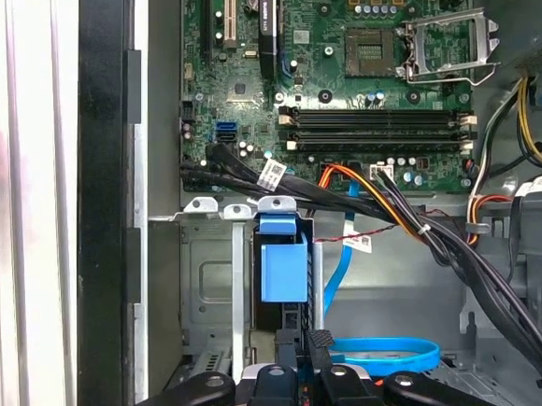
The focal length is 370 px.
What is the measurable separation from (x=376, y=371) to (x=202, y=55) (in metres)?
0.264

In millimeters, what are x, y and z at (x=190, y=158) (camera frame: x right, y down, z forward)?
(-64, -36, 297)

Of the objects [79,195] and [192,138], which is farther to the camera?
[192,138]

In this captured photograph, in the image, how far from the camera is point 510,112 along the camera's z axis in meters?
0.311

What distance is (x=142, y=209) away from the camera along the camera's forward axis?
156 millimetres

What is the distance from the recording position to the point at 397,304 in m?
0.318

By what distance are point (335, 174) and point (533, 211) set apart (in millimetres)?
131

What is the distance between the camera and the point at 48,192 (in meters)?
0.323

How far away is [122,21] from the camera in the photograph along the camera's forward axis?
0.150 metres

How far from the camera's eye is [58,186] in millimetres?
323

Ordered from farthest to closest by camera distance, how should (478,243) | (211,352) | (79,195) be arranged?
1. (211,352)
2. (478,243)
3. (79,195)

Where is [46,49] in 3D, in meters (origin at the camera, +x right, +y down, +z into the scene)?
(-0.196, -0.134, 0.325)

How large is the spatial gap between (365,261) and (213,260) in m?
0.131

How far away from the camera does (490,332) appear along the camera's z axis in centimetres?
25.9

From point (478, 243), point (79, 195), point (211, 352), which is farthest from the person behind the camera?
point (211, 352)

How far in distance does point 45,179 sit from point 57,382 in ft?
0.577

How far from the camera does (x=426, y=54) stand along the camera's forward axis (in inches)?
12.02

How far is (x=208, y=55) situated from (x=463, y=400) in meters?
0.290

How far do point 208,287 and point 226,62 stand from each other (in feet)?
0.620

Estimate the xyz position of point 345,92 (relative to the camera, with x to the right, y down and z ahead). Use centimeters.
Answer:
(6.2, -9.1, 30.6)

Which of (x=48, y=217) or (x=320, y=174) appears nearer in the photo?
(x=320, y=174)

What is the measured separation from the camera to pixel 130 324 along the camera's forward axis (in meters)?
0.152
